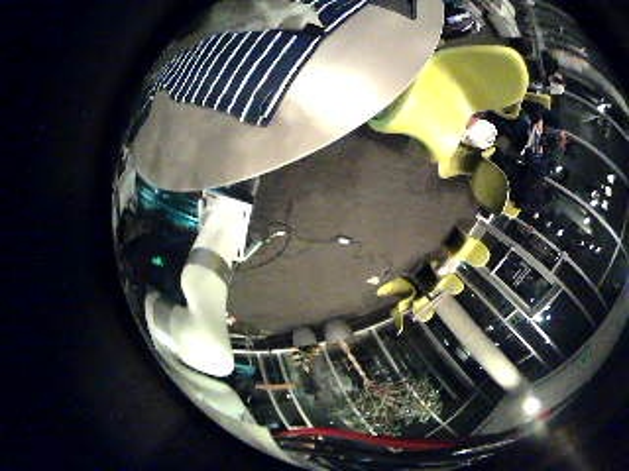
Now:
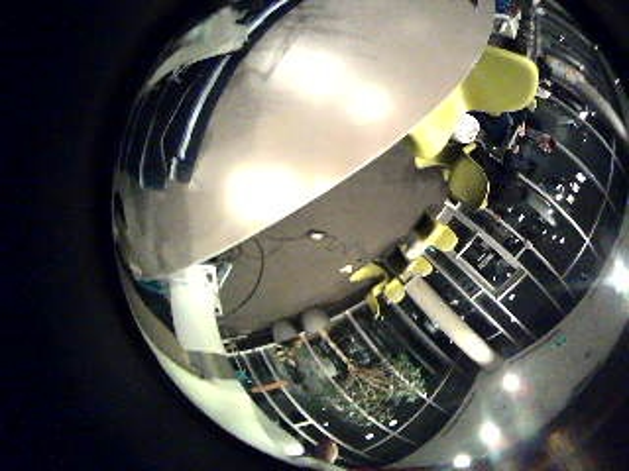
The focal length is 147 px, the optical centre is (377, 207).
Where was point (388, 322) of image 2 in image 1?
[415, 345]
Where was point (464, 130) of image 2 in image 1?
[482, 136]
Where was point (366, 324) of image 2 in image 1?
[391, 344]
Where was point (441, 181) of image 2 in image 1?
[469, 193]
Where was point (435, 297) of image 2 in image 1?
[466, 319]
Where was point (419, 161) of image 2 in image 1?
[442, 170]
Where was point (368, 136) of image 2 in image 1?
[346, 115]
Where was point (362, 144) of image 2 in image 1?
[343, 119]
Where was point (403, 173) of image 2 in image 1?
[427, 183]
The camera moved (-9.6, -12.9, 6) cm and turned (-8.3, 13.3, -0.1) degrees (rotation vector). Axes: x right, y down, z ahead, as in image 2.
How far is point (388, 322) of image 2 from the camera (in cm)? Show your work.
Match in image 1: (415, 345)
Lens distortion: too large to triangulate
Estimated depth ≈ 349.2 cm
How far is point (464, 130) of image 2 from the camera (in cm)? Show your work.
Match in image 1: (482, 136)
Lens distortion: too large to triangulate
Estimated depth ≈ 112.9 cm
